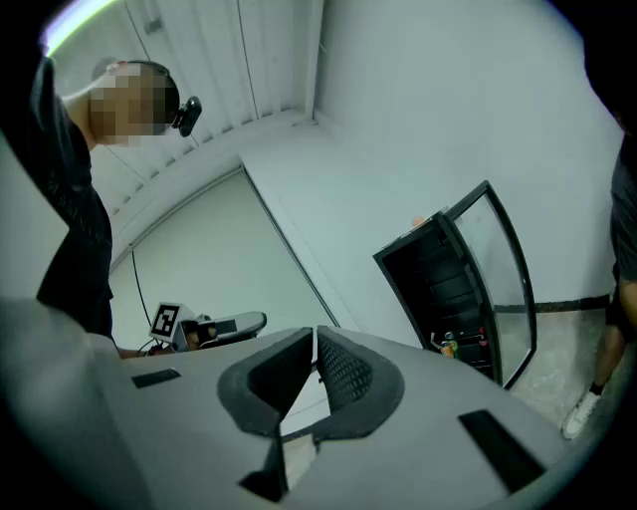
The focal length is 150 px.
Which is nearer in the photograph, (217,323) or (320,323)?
(217,323)

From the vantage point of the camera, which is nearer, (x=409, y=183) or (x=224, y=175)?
(x=409, y=183)

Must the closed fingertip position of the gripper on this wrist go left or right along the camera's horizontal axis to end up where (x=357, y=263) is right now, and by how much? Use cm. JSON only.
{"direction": "right", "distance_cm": 30.5}

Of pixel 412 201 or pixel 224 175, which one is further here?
pixel 224 175

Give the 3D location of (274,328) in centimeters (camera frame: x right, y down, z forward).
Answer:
(-37.4, 62.7, 115.5)

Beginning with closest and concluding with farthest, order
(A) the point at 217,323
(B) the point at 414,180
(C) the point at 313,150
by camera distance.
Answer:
(A) the point at 217,323, (B) the point at 414,180, (C) the point at 313,150

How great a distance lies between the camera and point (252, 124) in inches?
50.46

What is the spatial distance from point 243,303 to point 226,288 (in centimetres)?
20.4

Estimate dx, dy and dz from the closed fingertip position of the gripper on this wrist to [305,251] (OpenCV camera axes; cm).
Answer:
(-9.5, -6.6, 99.3)

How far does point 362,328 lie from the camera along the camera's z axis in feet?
3.33

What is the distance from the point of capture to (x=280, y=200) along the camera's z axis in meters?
1.19

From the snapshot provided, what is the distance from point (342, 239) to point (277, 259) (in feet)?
1.89

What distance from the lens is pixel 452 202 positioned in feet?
2.75

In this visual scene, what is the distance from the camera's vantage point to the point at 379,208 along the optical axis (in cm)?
125.9

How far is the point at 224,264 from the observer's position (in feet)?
3.99

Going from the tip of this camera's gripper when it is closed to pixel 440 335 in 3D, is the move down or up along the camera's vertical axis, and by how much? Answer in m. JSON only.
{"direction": "down", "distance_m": 0.423}

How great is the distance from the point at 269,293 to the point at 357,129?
1.69 metres

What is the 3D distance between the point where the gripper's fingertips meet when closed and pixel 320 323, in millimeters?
1211

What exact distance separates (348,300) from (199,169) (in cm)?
186.9

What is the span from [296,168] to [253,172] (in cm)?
40.2

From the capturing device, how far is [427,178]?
915mm

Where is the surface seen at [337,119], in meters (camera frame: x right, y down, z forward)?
(0.196, -1.388, 1.242)

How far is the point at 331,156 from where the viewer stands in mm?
1357

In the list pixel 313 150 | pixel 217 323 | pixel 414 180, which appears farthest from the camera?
pixel 313 150

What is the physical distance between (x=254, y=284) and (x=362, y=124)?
5.640 ft

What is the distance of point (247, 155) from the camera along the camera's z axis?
1280 millimetres

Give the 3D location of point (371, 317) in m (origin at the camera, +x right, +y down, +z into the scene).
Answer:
(0.395, 0.478, 1.040)
